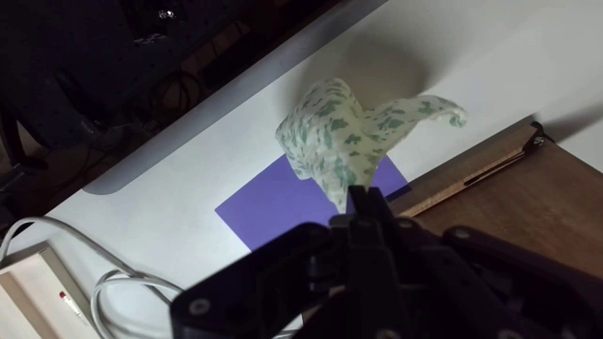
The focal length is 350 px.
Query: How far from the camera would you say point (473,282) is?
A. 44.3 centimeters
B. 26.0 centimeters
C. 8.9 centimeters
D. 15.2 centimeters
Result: C.
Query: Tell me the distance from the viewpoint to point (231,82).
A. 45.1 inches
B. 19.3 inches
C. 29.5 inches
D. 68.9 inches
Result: B.
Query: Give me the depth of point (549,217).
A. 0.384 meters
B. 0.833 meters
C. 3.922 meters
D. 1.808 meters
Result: A.
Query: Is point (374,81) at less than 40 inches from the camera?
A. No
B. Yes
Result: B.
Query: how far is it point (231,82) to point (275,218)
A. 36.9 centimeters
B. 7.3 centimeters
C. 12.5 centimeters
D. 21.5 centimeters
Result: D.
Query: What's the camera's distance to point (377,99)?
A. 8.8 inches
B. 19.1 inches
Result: B.
